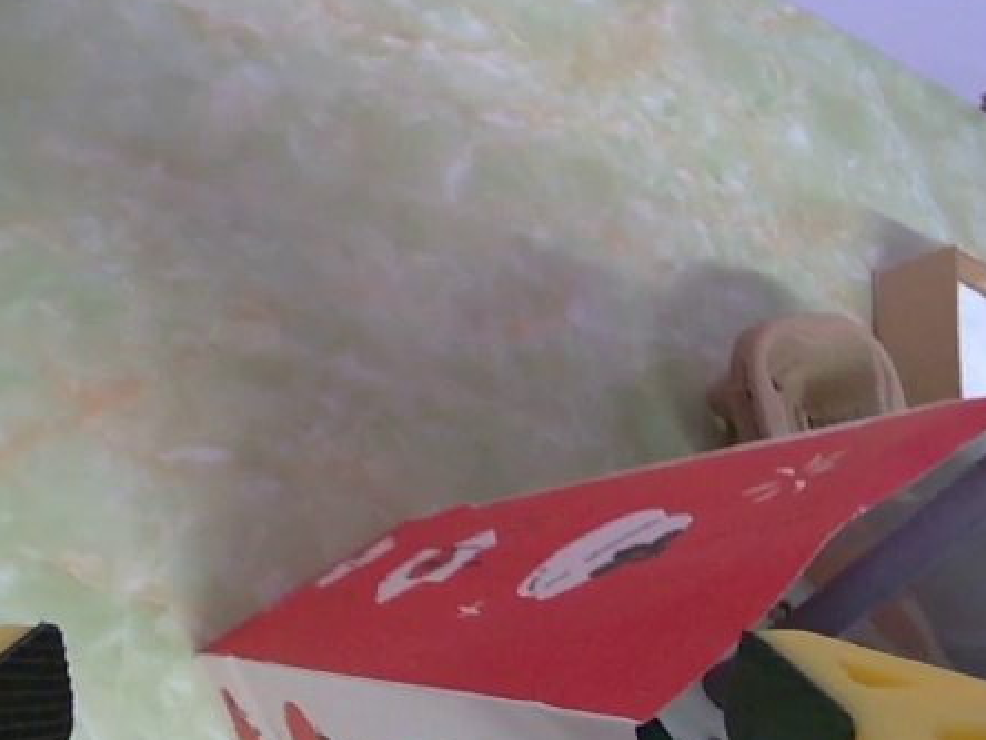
Q: fingertip offset to the paper bag at (438, 705) in gripper frame? A rough figure will do.
8mm to the right, 72mm down, 46mm forward.

